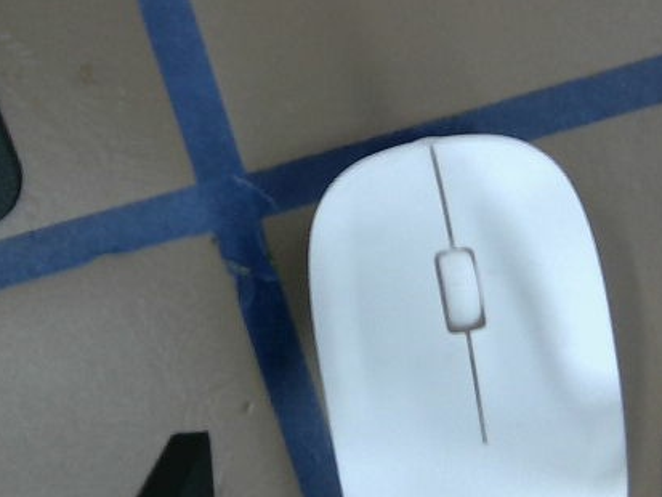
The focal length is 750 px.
in-plane offset from the tool axis to the white mouse: right: 5mm / up: 32mm
